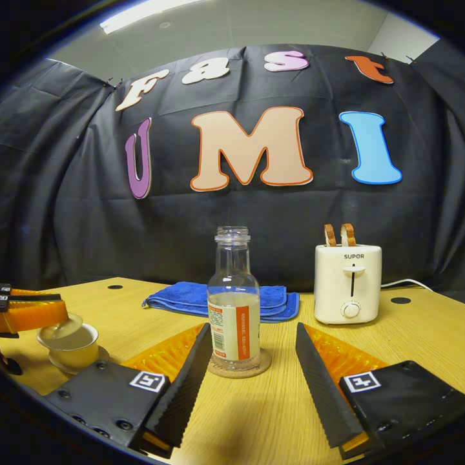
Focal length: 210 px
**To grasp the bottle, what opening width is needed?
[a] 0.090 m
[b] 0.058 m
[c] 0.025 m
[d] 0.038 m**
[b] 0.058 m

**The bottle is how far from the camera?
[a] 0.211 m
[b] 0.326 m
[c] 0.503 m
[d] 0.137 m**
[a] 0.211 m

